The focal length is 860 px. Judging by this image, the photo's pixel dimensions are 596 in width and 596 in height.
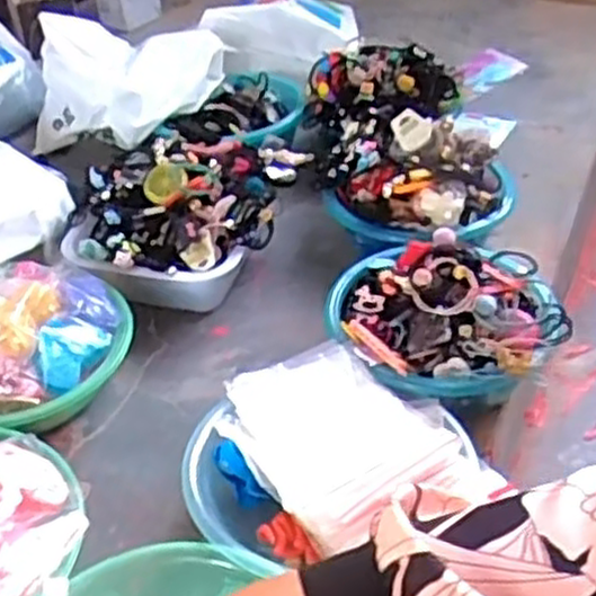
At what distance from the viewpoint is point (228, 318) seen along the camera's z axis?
3.195 feet

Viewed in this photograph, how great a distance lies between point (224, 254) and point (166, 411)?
194 millimetres

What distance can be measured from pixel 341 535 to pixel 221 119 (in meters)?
0.75

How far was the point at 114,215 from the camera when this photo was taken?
1.00 metres

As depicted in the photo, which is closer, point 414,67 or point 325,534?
point 325,534

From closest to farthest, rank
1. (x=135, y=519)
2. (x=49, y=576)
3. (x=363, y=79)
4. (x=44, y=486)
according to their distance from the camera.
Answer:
1. (x=49, y=576)
2. (x=44, y=486)
3. (x=135, y=519)
4. (x=363, y=79)

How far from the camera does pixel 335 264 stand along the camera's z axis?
104.2 centimetres

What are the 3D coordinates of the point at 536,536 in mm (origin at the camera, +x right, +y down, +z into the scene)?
(94, 94, 343)

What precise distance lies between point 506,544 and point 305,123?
0.95m

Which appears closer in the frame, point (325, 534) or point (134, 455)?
point (325, 534)

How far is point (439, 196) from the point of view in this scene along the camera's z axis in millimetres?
978

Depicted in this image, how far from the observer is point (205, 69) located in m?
1.35

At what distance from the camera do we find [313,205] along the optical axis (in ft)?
3.54

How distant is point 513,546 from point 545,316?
1.683ft

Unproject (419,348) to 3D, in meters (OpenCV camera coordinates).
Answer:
(0.112, 0.047, 0.802)

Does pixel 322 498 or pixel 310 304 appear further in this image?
pixel 310 304

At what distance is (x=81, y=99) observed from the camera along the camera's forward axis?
128.1cm

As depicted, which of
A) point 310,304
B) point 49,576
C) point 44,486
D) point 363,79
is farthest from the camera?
point 363,79

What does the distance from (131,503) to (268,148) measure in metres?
0.51

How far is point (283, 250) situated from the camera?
1.09 m

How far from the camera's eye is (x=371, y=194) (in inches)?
41.00

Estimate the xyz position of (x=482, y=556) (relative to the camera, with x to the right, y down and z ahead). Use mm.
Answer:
(72, 101, 341)

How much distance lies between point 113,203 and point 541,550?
762 mm
